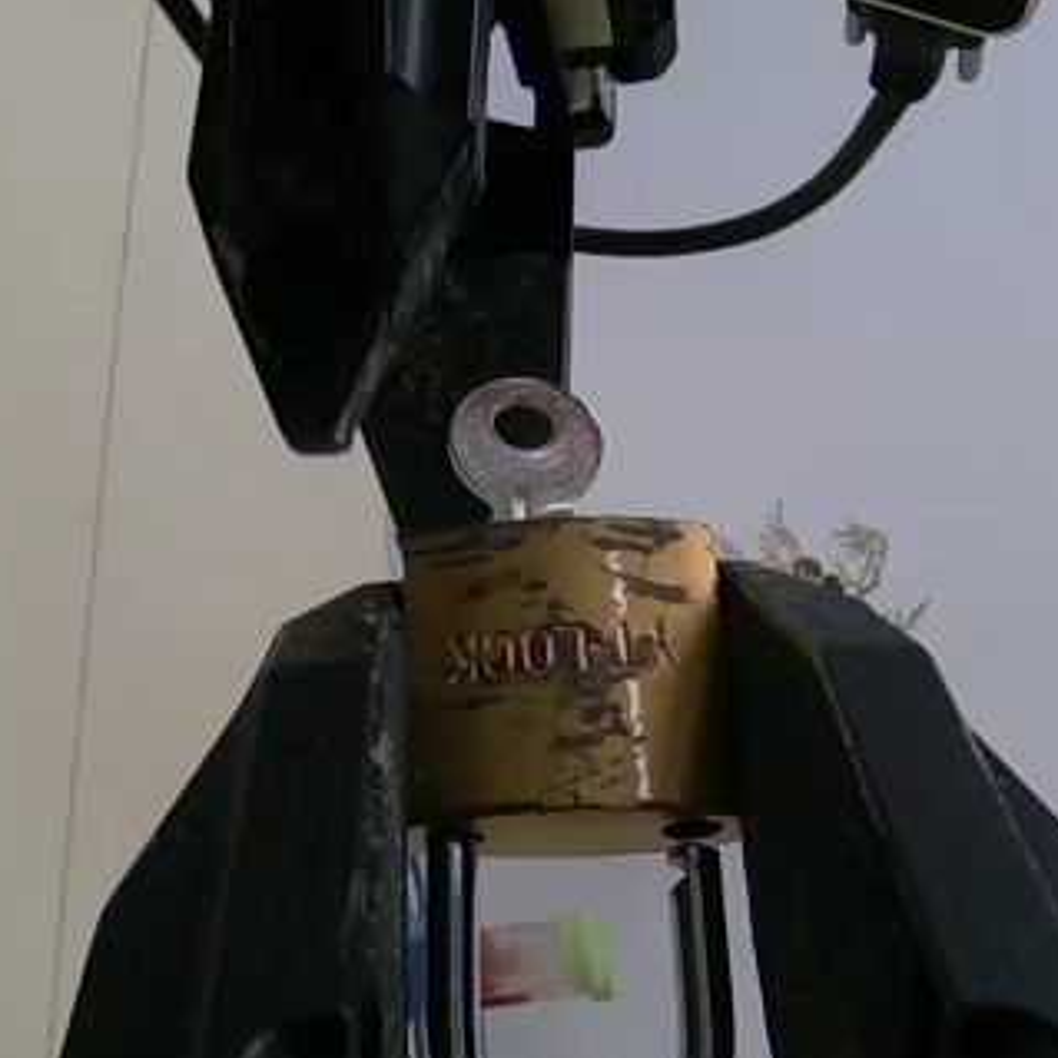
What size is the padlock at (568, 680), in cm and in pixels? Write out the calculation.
Real size ≈ 3.9 cm
Opposite edges: (563, 391), (571, 852)
Size in the image = sqrt((571 - 563)^2 + (852 - 391)^2) = 461 px
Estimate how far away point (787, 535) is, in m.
0.85
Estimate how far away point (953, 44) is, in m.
0.18
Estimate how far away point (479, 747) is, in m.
0.09
